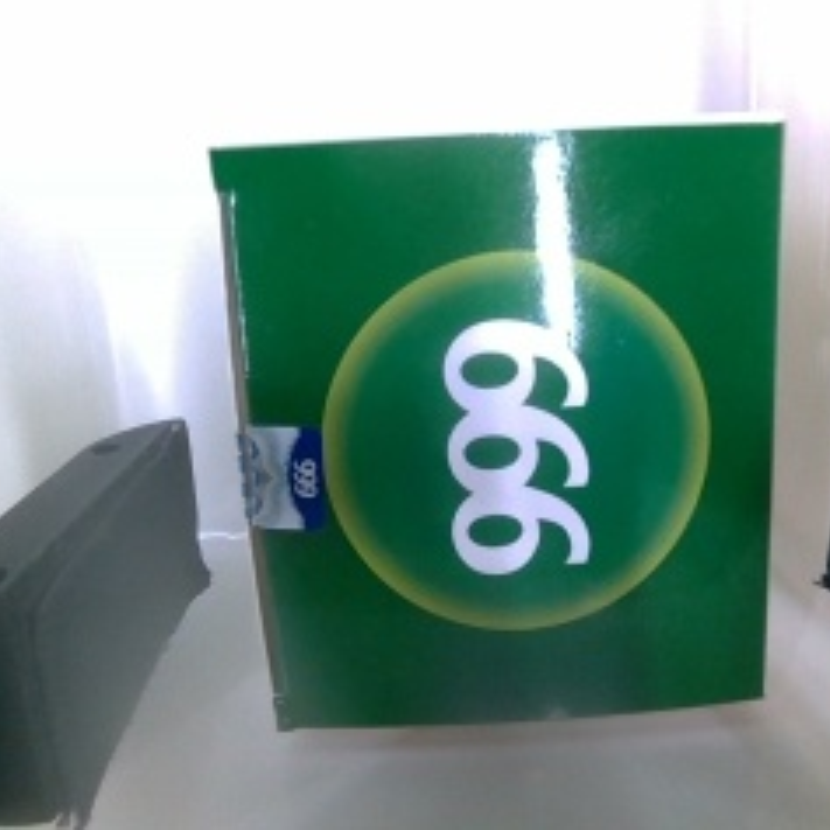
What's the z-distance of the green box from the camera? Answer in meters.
0.097

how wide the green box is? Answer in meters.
0.071

